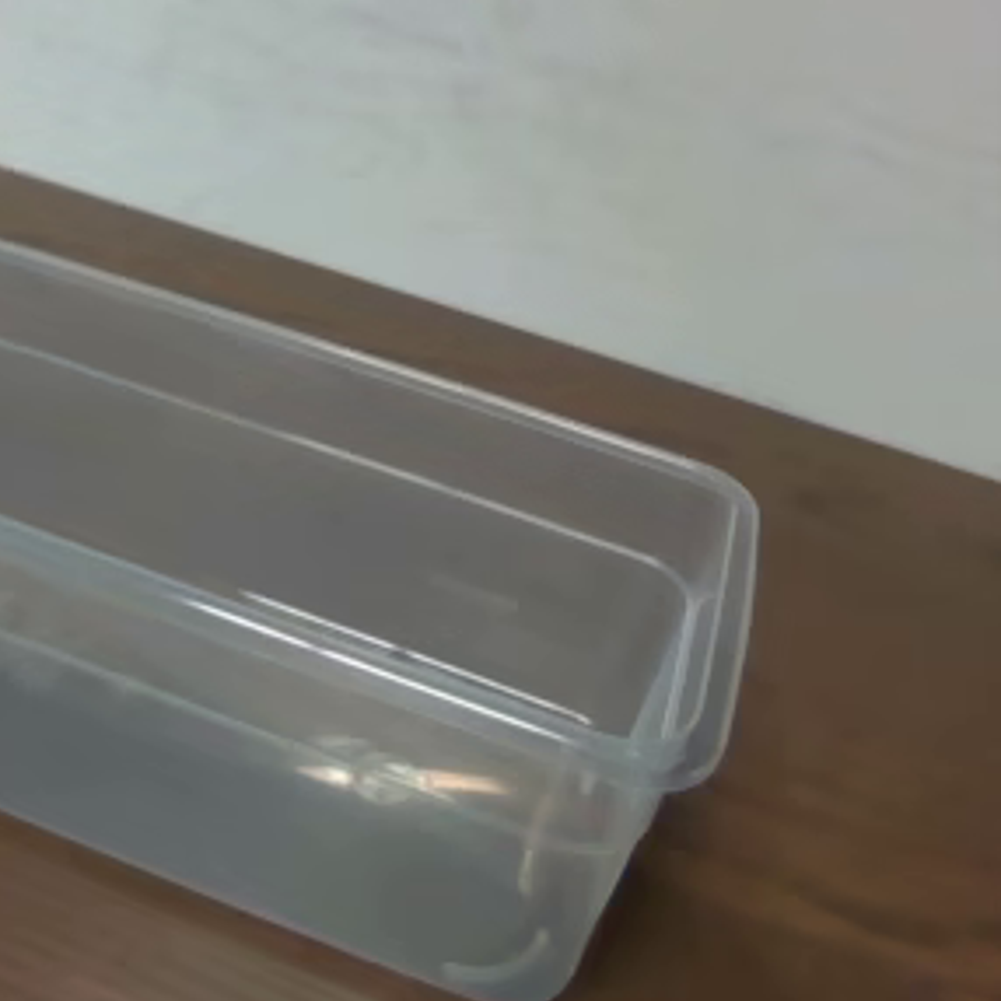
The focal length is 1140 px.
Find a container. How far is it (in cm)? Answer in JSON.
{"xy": [124, 484], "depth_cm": 38.4}
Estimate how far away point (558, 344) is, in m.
0.63
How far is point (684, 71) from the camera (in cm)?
54.9
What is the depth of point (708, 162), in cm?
56.3
